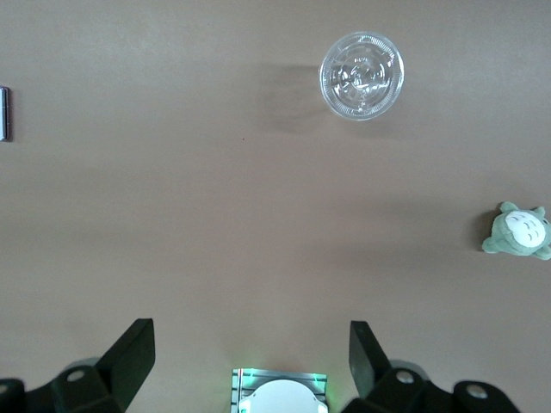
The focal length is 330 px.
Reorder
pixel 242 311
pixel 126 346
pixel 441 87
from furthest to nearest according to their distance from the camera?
pixel 242 311 > pixel 441 87 > pixel 126 346

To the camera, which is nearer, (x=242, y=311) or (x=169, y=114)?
(x=169, y=114)

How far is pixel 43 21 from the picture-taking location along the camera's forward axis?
501 millimetres

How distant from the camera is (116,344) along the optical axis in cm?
12.4

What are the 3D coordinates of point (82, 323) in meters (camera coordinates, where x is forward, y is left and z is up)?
(0.660, 0.391, -0.231)

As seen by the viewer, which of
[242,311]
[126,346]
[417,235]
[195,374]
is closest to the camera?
[126,346]

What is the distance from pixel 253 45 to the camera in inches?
20.02

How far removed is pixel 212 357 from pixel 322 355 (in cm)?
22.6

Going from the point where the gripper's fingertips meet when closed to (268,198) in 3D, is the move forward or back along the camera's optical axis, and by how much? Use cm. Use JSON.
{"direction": "forward", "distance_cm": 41.7}

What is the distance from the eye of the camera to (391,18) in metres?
0.497

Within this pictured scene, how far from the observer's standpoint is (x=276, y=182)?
57.3 cm

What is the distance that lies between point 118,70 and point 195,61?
123 millimetres

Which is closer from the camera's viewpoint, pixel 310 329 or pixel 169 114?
pixel 169 114

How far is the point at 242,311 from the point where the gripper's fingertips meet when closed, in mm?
507

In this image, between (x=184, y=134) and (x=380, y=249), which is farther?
(x=380, y=249)

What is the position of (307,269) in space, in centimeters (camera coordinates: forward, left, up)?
(62.0, -5.6, -11.5)

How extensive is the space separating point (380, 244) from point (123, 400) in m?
0.541

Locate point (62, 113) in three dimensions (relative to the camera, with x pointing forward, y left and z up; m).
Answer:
(0.541, 0.353, 0.155)

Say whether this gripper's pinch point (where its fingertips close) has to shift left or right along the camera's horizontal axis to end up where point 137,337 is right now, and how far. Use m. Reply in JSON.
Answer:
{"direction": "left", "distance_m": 0.045}

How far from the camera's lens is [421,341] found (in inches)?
26.12

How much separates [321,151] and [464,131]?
23.7cm

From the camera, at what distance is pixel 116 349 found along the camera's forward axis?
0.398 ft

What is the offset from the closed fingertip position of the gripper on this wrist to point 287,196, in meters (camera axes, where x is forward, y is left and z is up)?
(0.416, -0.027, 0.079)

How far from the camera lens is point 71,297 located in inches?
25.31

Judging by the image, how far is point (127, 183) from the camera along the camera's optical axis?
0.575 meters

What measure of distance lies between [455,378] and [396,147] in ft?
1.661

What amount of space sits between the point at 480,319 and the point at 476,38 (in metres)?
0.509
